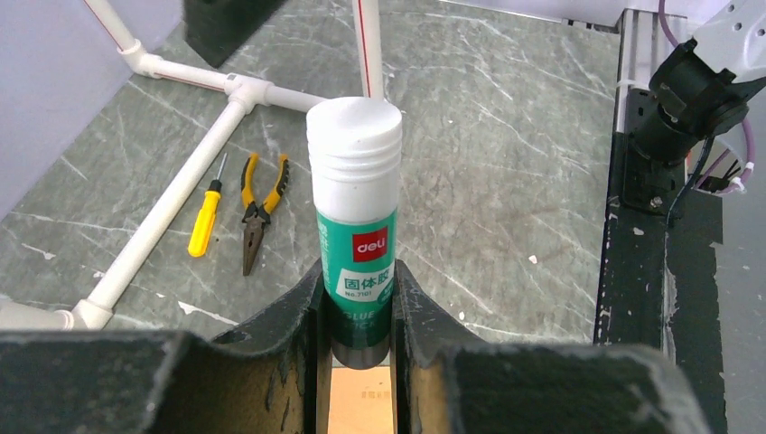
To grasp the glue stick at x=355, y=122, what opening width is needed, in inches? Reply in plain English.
Side to side, the width of the glue stick at x=355, y=122 is about 0.7 in.
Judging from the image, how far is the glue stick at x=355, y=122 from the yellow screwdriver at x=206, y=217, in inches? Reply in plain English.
A string stretched from the glue stick at x=355, y=122 to the yellow screwdriver at x=206, y=217 would measure 17.0 in.
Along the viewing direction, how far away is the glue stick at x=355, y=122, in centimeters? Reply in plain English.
From the lens, the glue stick at x=355, y=122 is about 7.8 cm away.
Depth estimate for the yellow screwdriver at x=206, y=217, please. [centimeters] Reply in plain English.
In camera coordinates, the yellow screwdriver at x=206, y=217 has a depth of 46.0 cm.
